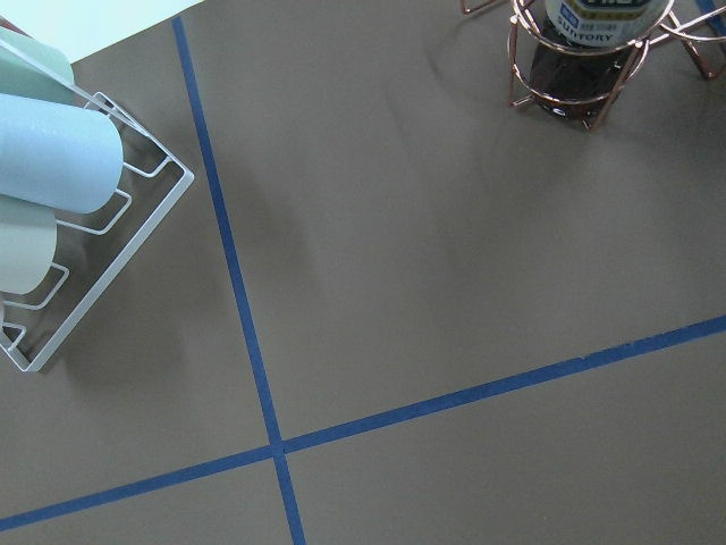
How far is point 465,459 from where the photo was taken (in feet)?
1.214

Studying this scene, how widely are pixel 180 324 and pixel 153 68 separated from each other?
236 millimetres

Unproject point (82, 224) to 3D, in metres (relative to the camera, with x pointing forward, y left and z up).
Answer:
(0.468, 0.250, 0.046)

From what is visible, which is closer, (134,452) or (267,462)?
(267,462)

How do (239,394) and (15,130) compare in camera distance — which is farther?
(239,394)

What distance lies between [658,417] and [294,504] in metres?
0.262

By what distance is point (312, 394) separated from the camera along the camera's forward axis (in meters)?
0.402

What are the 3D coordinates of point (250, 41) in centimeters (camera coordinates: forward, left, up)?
(45.9, 9.9, 20.4)

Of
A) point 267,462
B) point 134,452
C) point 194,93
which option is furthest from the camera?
point 194,93

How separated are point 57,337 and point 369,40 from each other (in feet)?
1.201

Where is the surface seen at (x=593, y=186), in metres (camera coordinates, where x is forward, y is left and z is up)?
(0.376, -0.164, 0.063)

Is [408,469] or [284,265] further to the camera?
[284,265]

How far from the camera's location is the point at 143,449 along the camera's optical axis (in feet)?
1.406

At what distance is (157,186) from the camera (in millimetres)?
458

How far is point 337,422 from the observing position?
395mm

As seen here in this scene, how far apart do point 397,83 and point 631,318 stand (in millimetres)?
247

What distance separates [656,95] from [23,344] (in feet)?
1.818

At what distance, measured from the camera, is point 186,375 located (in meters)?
0.429

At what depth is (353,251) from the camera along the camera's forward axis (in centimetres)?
41.0

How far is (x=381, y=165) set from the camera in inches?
16.34

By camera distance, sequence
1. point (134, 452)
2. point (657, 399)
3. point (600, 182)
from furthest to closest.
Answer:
point (134, 452) > point (600, 182) > point (657, 399)

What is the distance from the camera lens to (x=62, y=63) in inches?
15.08

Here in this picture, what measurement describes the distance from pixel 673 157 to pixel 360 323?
0.822ft
